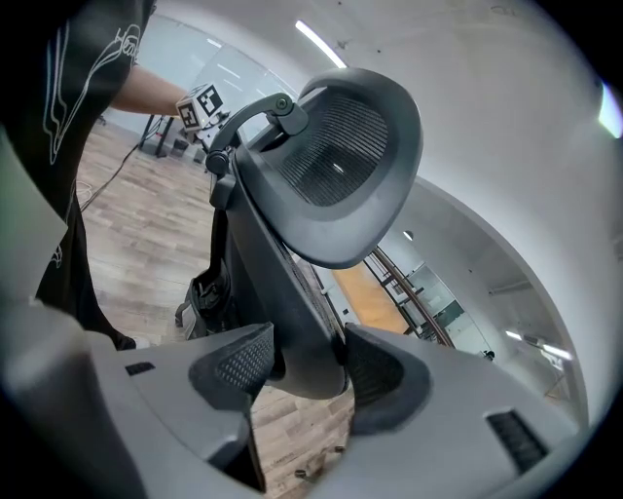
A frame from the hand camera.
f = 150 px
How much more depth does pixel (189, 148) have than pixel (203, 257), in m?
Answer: 0.97 metres
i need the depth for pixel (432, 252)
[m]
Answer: 4.98 metres
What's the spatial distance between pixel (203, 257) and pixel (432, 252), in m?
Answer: 6.98 metres
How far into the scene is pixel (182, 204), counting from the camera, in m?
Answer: 1.39 metres
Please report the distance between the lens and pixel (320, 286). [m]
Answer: 2.27 metres
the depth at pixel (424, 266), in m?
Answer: 5.75 metres
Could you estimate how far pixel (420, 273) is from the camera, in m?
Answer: 5.79 metres
